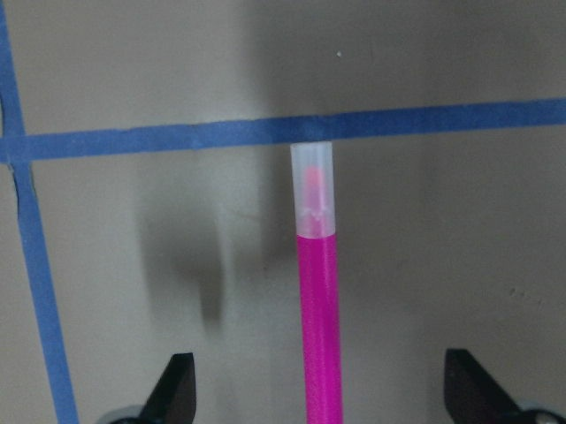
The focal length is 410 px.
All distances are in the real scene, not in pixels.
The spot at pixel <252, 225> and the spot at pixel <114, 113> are 69 millimetres apart.
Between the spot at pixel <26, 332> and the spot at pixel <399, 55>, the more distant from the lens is the spot at pixel <26, 332>.
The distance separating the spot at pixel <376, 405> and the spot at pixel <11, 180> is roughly 182 millimetres.
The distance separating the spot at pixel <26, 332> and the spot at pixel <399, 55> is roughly 192 millimetres.
